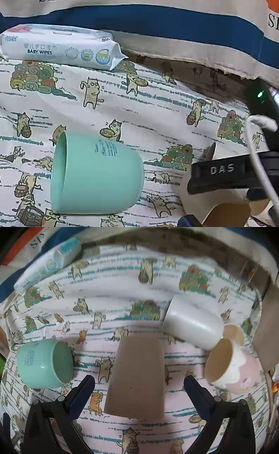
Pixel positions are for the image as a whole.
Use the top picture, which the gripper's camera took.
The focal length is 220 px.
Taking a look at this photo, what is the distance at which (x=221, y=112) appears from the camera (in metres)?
0.43

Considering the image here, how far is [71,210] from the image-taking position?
194mm

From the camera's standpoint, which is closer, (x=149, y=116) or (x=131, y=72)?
(x=149, y=116)

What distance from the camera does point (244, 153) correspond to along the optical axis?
471 mm

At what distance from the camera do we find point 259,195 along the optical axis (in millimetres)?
243

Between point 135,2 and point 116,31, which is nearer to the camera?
point 135,2

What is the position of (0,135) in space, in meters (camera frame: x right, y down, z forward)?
(-0.240, 0.033, 0.322)

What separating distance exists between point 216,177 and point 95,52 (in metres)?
0.26

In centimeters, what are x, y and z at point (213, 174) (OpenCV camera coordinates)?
(6.9, 5.1, 18.5)

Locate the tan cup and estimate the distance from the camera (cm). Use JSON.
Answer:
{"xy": [223, 216], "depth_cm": 24.5}

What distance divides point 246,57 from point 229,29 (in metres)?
0.06

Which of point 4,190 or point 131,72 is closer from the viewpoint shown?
point 4,190

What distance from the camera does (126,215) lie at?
9.77 inches

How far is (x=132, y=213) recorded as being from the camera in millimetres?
255

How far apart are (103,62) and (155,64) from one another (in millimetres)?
206

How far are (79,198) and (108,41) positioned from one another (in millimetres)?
253

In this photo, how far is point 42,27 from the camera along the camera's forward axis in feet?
1.13

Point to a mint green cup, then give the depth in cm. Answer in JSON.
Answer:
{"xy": [97, 175], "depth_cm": 19.5}

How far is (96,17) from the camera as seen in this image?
402 millimetres
